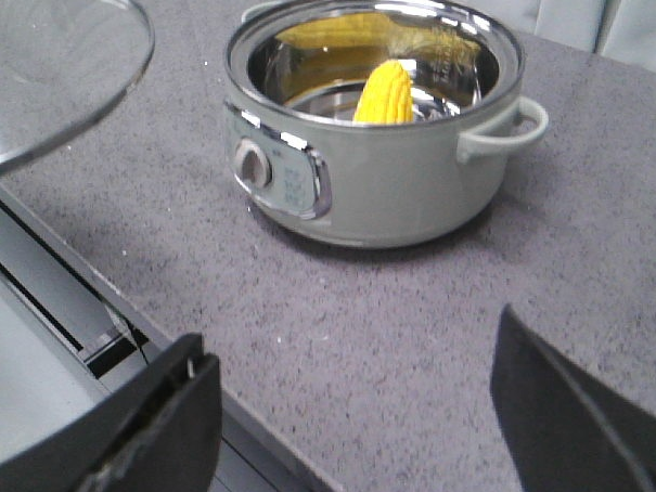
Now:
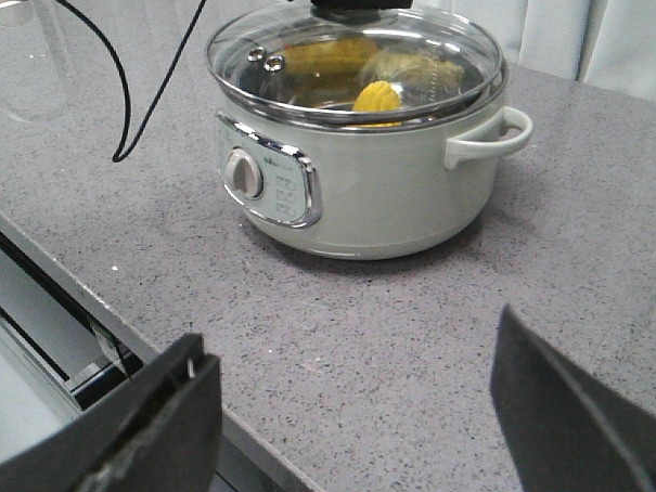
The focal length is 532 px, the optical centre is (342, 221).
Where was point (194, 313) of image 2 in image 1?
[204, 300]
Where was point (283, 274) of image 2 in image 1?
[292, 261]
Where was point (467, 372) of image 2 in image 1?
[473, 363]
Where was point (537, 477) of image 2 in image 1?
on the gripper
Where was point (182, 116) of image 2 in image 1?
[189, 90]
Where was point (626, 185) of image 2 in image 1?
[639, 169]
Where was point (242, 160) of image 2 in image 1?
[250, 152]
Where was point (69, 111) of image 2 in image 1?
[75, 83]
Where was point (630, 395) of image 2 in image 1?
[633, 389]
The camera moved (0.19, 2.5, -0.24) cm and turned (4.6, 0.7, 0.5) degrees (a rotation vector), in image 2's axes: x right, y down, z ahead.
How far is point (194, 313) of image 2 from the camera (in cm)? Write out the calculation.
Match in image 1: (204, 300)
Lens distortion: small
Without the rotation = (204, 300) rotated by (-4.6, -0.7, -0.5) degrees = (196, 346)
Parallax in y = 346 - 313 = 33 px
Pixels from centre = 346 - 221 = 125 px
Depth = (focal length * move down - pixels from centre * move ahead) / parallax = (532 * 2.5 - 125 * (-0.24)) / 33 = (1330 - (-30)) / 33 = 1360 / 33 = 41.2 cm
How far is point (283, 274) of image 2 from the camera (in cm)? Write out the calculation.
Match in image 1: (292, 261)
Lens distortion: small
Without the rotation = (292, 261) rotated by (-4.6, -0.7, -0.5) degrees = (285, 305)
Parallax in y = 305 - 274 = 31 px
Pixels from centre = 305 - 221 = 84 px
Depth = (focal length * move down - pixels from centre * move ahead) / parallax = (532 * 2.5 - 84 * (-0.24)) / 31 = (1330 - (-20.16)) / 31 = 1350.16 / 31 = 43.6 cm
